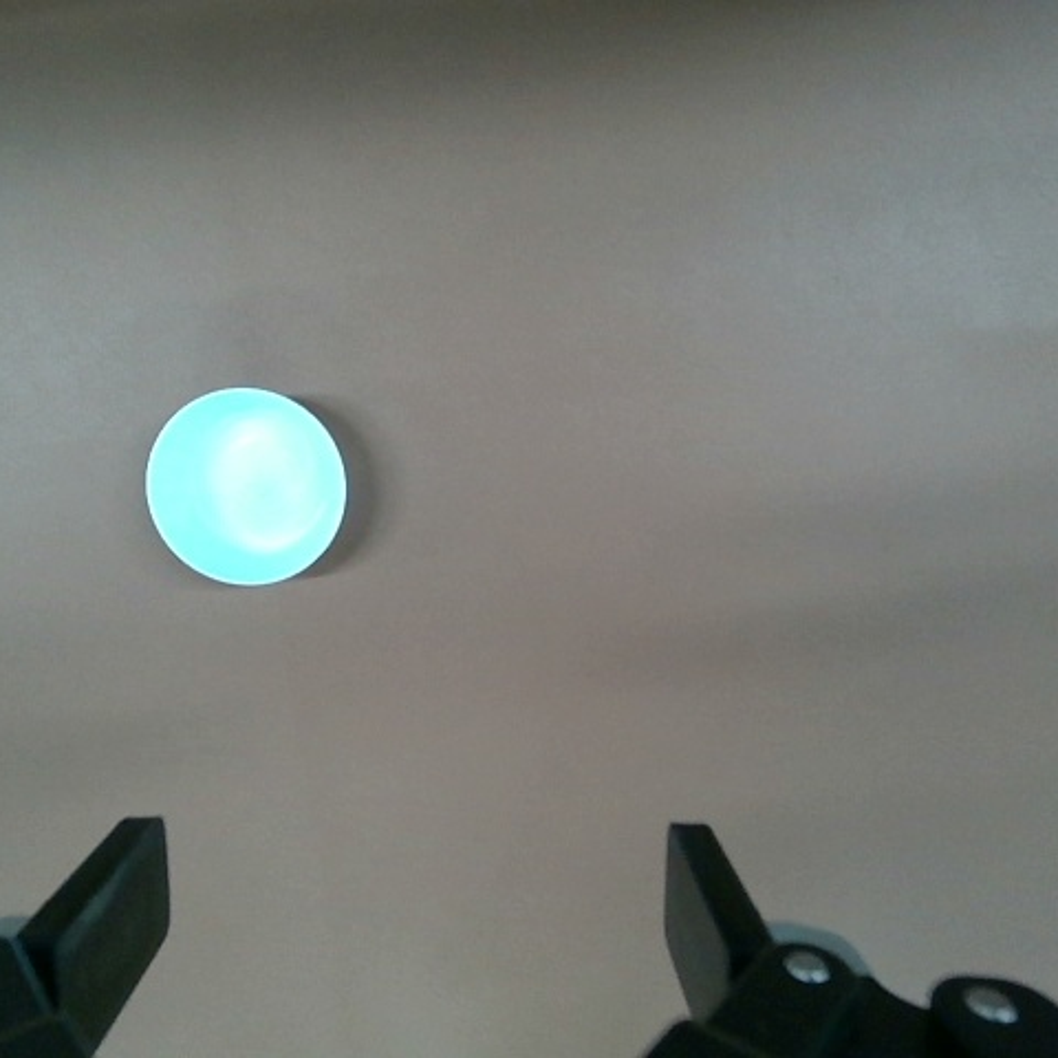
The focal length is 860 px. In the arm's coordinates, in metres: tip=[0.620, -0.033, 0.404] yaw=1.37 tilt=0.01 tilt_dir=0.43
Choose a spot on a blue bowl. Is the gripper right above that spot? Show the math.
Blue bowl: pixel (245, 488)
Where the gripper would land: (456, 547)
Gap right in the picture ≈ -0.135 m
Gap up in the picture ≈ 0.043 m
Picture right, in the arm's axes = (cos(yaw), sin(yaw)) = (cos(1.37), sin(1.37)) = (0.199, 0.980)
Picture up, in the arm's axes = (-sin(yaw), cos(yaw)) = (-0.980, 0.199)
Move = gap right * picture right + gap up * picture up = -0.135 * (0.199, 0.980) + 0.043 * (-0.980, 0.199) = (-0.069, -0.124) m
New position = tip + move = (0.620, -0.033) + (-0.069, -0.124) = (0.551, -0.157) m
Length of the move = sqrt((-0.069)^2 + (-0.124)^2) = 0.142 m
Lined up (within 0.02 m)? 0.142 >= 0.02, so no
